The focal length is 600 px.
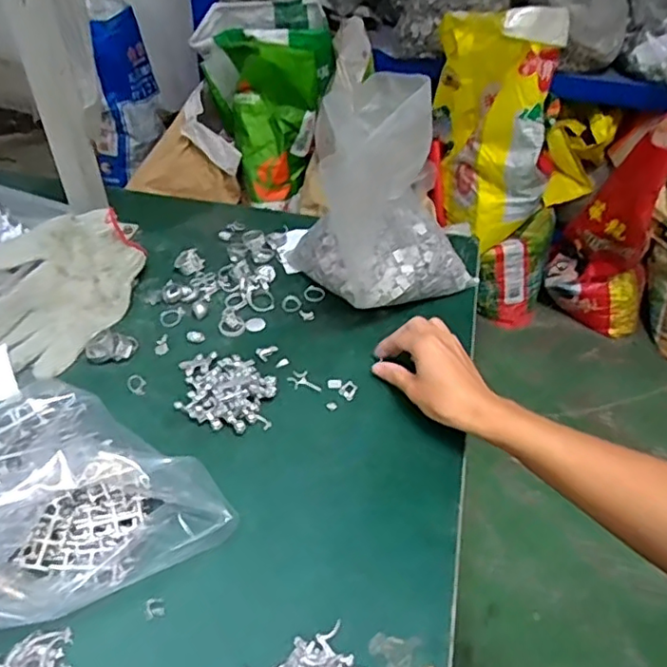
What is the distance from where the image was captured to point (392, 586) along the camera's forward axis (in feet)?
1.415

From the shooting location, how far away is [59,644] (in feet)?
1.297

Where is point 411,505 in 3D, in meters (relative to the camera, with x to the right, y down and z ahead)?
(0.062, 0.136, 0.474)

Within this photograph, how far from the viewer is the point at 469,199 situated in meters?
1.471

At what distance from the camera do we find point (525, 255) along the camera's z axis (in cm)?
156.8

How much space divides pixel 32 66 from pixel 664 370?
5.260ft

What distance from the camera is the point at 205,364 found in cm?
55.6

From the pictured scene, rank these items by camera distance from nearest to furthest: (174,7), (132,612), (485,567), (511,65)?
1. (132,612)
2. (485,567)
3. (511,65)
4. (174,7)

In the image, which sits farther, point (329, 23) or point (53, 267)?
point (329, 23)

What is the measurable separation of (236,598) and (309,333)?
26.0cm

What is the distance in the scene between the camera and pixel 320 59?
4.652 feet

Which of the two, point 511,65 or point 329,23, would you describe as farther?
point 329,23

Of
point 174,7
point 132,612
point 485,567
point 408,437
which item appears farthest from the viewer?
point 174,7

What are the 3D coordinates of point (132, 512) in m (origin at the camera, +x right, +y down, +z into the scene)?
(-0.147, 0.131, 0.440)

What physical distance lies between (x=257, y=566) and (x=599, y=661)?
2.947 feet

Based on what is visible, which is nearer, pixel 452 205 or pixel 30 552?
pixel 30 552

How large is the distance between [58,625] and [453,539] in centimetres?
28.2

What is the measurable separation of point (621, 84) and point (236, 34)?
3.084ft

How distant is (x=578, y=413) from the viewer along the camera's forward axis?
1.443 m

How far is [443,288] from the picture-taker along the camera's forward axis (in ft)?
2.030

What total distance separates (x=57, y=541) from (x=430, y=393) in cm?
29.8

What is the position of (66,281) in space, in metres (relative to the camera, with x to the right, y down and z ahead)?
(-0.266, -0.052, 0.600)

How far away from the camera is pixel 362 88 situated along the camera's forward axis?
4.491 ft
